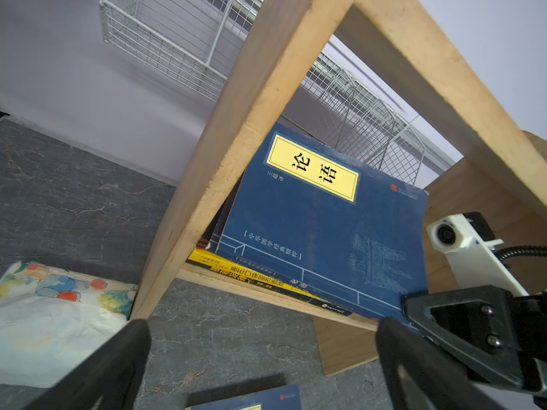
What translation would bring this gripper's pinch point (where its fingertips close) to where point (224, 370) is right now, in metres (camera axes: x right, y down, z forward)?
(-0.072, 0.200, 0.275)

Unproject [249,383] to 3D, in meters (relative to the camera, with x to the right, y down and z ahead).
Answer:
(-0.041, 0.275, 0.382)

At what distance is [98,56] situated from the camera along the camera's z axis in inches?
15.25

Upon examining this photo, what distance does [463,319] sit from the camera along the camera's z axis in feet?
0.709

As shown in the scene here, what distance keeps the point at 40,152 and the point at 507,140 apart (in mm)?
630

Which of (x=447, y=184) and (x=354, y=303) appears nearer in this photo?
(x=354, y=303)

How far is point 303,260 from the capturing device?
0.181 meters

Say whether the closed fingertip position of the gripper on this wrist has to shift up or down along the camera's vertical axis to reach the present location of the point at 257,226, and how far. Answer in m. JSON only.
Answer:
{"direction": "up", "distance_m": 0.034}

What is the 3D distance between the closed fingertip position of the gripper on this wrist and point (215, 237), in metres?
0.089

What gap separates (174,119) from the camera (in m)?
0.479

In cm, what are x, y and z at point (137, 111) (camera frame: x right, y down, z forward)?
(-28.1, -18.0, 45.5)

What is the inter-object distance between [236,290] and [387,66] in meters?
0.214

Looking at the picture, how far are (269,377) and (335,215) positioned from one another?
1.138ft

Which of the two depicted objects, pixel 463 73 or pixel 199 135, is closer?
pixel 463 73

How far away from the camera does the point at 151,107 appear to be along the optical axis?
455 mm

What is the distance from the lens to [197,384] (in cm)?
33.7

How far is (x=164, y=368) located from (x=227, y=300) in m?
0.148

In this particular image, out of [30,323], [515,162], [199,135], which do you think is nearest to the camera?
[515,162]

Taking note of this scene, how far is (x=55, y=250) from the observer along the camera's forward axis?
327 mm

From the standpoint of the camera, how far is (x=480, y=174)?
0.377m

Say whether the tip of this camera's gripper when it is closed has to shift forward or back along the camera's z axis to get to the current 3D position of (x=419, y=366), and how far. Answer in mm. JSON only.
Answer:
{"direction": "back", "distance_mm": 20}

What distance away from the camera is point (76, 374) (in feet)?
0.202

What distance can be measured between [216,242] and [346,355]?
42.1 centimetres

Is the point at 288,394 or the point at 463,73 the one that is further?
the point at 288,394

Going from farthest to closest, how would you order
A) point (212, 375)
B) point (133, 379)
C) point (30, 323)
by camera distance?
1. point (212, 375)
2. point (30, 323)
3. point (133, 379)

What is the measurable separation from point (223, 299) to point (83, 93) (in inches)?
18.13

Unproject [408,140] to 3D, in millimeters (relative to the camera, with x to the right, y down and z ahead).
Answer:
(309, -139, 557)
